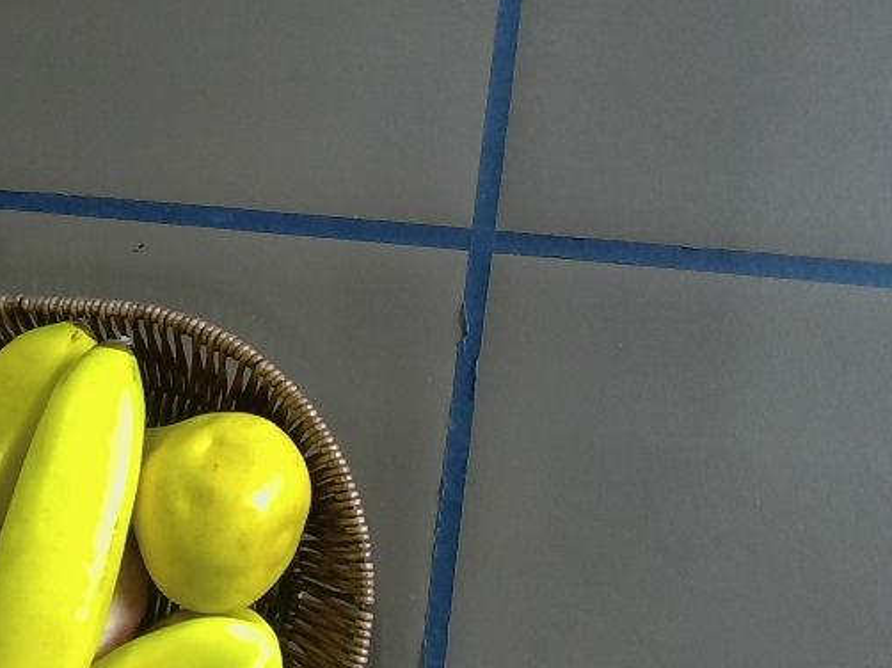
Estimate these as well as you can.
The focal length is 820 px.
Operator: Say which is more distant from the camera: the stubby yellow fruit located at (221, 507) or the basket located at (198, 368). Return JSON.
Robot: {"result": "basket"}
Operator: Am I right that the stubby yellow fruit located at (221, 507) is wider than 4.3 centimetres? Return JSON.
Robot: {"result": true}
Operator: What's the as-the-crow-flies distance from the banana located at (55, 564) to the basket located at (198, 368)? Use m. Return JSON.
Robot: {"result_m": 0.109}
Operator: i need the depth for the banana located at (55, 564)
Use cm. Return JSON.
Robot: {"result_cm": 27.0}
